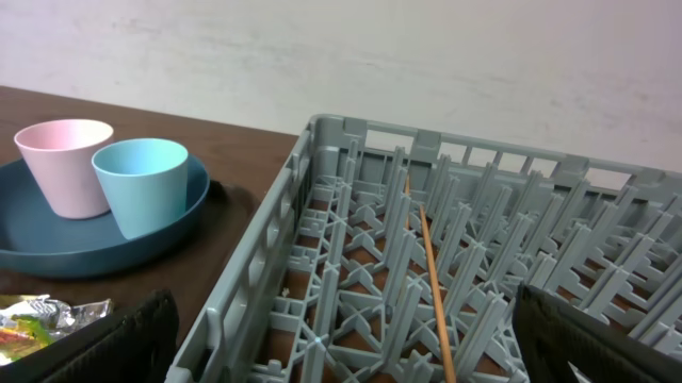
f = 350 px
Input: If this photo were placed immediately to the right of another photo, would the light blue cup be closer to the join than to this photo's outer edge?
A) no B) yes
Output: B)
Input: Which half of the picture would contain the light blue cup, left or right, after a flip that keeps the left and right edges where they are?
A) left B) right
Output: A)
